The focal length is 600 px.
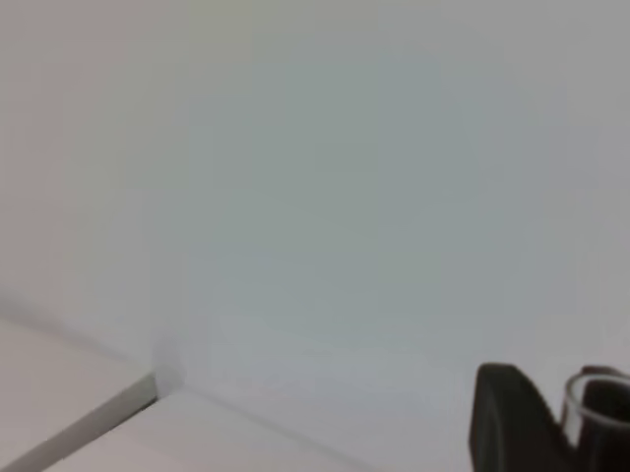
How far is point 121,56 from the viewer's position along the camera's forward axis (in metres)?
0.472

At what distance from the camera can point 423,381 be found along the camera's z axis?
0.428m

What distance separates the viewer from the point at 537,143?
1.075 feet

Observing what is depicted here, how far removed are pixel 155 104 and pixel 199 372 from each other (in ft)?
0.836

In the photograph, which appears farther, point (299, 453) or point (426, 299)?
point (299, 453)

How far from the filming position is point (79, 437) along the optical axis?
1.683 ft

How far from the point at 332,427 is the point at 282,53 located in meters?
0.303

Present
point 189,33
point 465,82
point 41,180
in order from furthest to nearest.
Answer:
point 41,180
point 189,33
point 465,82

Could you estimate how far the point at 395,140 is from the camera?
0.377 m

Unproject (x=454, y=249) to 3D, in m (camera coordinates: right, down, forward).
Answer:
(0.094, -0.003, 0.377)

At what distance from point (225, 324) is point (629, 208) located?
0.341 metres

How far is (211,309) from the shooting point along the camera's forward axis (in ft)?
1.781

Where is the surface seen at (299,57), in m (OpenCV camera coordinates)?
(-0.003, -0.129, 0.396)

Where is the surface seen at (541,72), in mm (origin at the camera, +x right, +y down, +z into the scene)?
(125, -96, 318)

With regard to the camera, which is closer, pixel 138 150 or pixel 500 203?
pixel 500 203

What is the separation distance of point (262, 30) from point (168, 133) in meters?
0.121

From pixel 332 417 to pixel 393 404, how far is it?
0.227ft

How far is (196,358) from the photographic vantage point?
0.575 m

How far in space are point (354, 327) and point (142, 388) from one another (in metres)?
0.248

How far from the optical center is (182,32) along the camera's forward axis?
1.424ft

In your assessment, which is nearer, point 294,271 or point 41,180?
point 294,271

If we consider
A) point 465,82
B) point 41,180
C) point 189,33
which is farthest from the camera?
point 41,180

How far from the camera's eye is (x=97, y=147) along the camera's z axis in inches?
20.71
